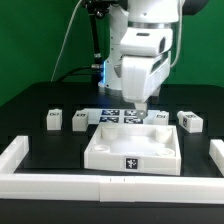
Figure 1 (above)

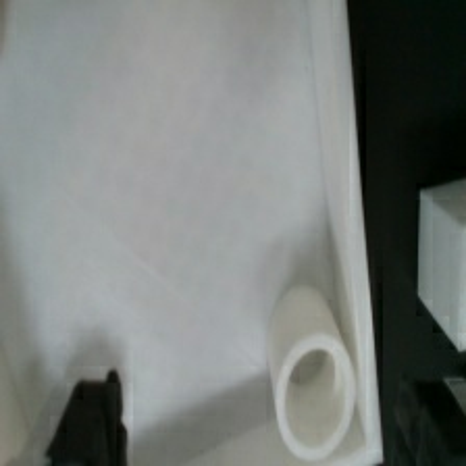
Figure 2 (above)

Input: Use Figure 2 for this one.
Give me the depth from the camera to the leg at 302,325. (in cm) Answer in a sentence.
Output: It's roughly 13.5 centimeters from the lens.
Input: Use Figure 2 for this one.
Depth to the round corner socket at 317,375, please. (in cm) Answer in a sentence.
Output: Its depth is about 15.8 centimeters.
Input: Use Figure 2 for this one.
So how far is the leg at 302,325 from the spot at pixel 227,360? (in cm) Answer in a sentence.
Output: I get 4.1 centimeters.
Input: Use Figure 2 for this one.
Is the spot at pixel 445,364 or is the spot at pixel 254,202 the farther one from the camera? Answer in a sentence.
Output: The farther one is the spot at pixel 445,364.
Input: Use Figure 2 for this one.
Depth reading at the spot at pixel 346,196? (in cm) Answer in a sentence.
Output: The spot at pixel 346,196 sits about 13.1 centimeters away.
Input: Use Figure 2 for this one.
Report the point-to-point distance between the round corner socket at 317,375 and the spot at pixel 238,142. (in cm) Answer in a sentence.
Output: I'd say 7.4 centimeters.
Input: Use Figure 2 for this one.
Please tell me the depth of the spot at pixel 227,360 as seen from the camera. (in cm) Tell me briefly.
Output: 15.8 centimeters.
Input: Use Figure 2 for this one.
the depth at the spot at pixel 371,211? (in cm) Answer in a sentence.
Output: I'd estimate 15.5 centimeters.
